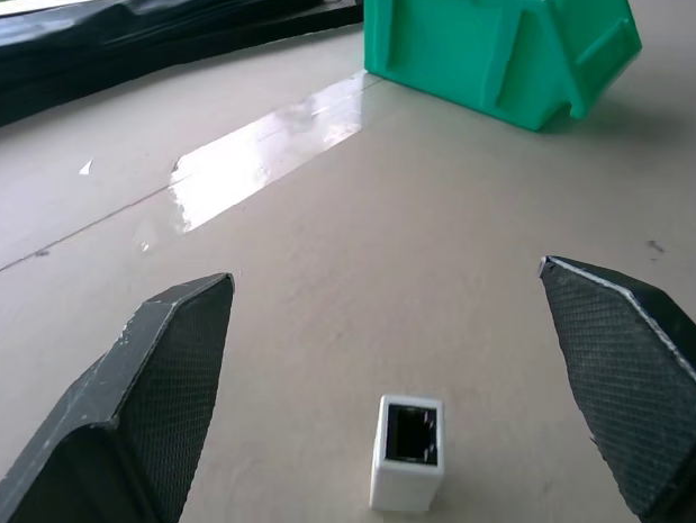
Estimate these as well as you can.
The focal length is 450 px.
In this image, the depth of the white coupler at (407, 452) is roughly 119 millimeters.
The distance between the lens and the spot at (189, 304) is 78 millimeters.
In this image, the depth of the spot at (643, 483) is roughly 67 millimeters.
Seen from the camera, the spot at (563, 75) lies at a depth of 252 millimeters.
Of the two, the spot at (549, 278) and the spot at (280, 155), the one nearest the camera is the spot at (549, 278).
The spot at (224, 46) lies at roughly 386 millimeters from the camera.
